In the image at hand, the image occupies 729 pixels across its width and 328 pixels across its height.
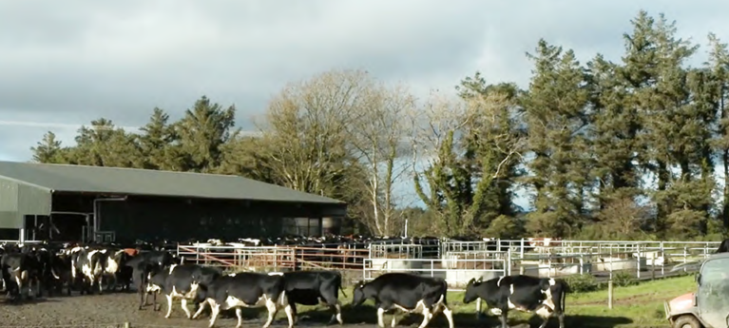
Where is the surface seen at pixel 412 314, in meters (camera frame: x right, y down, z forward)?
(0.98, 3.10, 21.64)

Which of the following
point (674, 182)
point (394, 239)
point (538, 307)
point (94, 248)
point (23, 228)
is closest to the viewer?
point (538, 307)

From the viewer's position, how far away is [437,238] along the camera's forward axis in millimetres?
50560

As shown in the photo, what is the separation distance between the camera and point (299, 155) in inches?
2536

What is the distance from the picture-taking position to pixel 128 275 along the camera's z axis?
93.8 ft

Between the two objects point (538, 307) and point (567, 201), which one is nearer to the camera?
point (538, 307)

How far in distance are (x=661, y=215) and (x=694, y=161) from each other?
355 cm

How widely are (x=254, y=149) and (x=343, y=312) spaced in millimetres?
44315

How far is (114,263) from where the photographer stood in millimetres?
27733

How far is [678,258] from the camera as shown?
129 feet

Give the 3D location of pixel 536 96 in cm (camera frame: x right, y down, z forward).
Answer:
(995, -390, 6177)

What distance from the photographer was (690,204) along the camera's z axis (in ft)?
189

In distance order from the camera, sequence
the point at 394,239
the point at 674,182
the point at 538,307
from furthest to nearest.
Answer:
1. the point at 674,182
2. the point at 394,239
3. the point at 538,307

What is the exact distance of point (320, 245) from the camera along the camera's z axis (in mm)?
40214

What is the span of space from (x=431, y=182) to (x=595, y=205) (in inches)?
369

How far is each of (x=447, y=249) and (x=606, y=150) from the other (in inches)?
674

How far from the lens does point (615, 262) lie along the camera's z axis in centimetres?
3402

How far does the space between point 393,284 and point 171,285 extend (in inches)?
194

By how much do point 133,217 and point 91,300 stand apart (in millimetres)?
19869

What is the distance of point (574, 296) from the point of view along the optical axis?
2562cm

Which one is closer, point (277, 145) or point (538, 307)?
point (538, 307)

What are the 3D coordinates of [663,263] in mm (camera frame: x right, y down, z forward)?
(9977, 3346, 35661)
